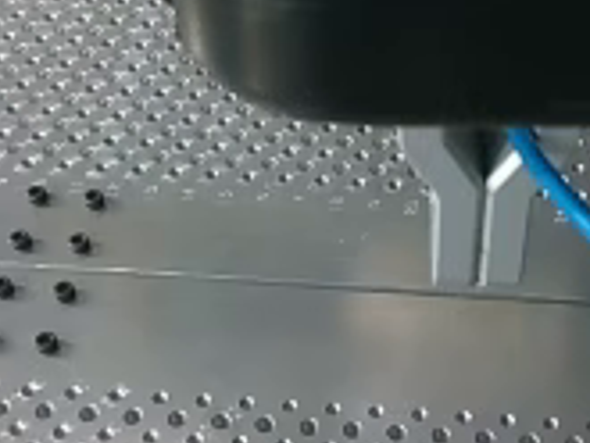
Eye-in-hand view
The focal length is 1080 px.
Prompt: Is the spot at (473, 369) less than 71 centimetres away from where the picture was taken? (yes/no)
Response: Yes.

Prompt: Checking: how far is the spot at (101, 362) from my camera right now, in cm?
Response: Around 52.3 centimetres.

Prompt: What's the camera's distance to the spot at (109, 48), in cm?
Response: Around 66.7 centimetres.

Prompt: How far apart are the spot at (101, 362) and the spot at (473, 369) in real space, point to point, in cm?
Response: Around 17.5 centimetres.

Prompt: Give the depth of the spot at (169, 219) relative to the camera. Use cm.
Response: Around 57.7 centimetres.

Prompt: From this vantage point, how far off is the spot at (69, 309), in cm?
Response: Around 54.5 centimetres.

